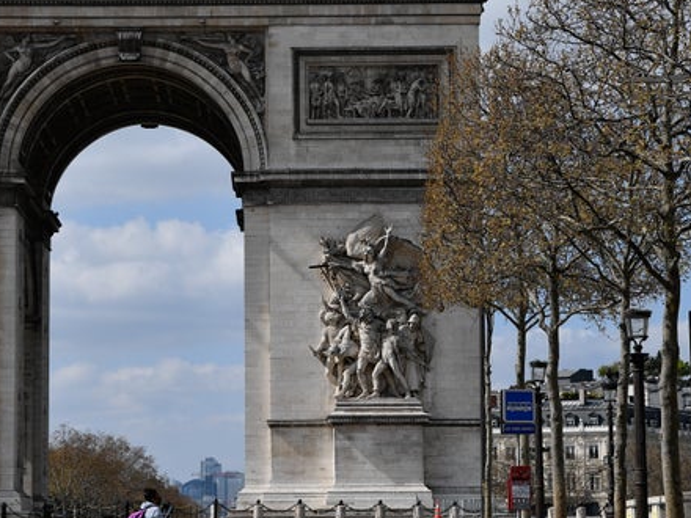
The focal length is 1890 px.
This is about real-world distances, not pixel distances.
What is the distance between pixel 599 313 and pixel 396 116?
18.1 meters

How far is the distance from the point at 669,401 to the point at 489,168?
6.56m

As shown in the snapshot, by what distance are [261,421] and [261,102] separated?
10.1 metres

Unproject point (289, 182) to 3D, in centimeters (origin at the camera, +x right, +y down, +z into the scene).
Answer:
(-175, -238, 5930)

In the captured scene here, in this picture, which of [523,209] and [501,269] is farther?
[501,269]

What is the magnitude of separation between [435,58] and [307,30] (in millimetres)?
4171

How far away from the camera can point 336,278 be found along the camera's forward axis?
5865 centimetres

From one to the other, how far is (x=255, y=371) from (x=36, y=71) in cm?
1177

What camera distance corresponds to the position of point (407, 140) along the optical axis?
196 feet

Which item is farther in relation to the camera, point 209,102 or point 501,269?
point 209,102

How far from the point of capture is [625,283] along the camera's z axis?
31.4m

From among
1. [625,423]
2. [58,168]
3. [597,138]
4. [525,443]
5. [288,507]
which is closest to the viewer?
[597,138]

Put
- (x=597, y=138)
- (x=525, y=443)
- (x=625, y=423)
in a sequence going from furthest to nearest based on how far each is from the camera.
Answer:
(x=525, y=443) > (x=625, y=423) > (x=597, y=138)

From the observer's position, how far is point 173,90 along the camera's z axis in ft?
210

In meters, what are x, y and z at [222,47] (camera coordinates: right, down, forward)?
(-3.92, -6.71, 60.21)

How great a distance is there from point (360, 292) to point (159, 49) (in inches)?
398

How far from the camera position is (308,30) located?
60.1 metres

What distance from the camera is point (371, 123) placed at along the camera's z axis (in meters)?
59.7

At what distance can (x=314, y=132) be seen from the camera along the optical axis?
5968 cm

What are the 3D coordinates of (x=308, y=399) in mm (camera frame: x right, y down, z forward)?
(-1144, 4363, 58657)

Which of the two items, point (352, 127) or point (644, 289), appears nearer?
point (644, 289)

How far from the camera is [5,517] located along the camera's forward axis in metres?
57.0

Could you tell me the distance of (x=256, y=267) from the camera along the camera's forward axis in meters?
60.1
